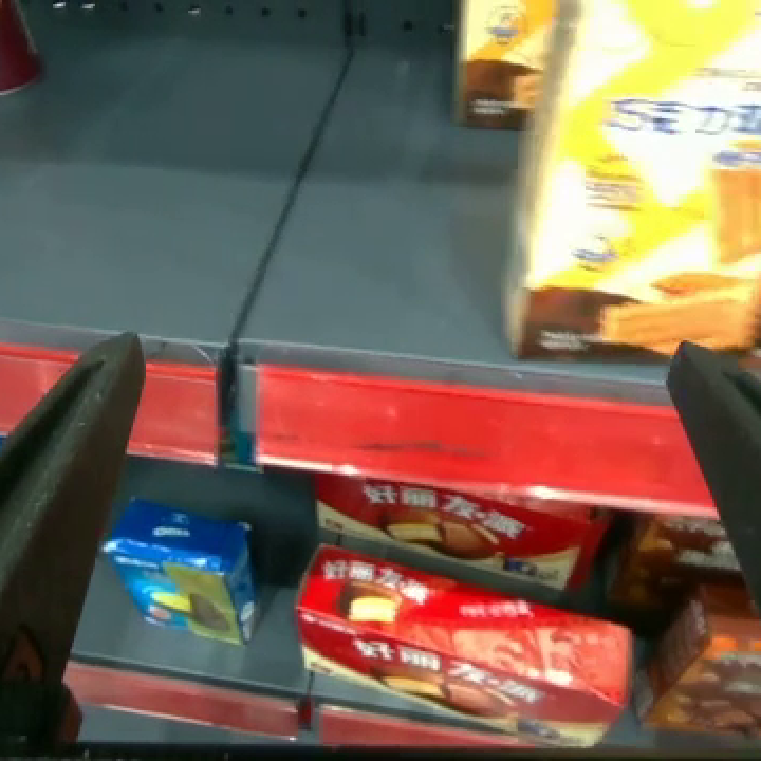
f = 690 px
In normalised coordinates running from -1 at the right edge to +1 at the left edge, is the red pack's horizontal coordinate positive or negative?
negative
Does dragging the red pack rightward take it away from the middle of the image?
yes
